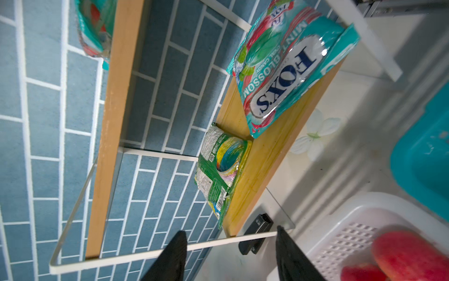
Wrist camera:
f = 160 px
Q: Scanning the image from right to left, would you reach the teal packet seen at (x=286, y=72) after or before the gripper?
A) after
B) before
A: B) before
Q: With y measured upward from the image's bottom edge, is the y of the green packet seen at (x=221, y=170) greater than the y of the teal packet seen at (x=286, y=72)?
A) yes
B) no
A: B) no
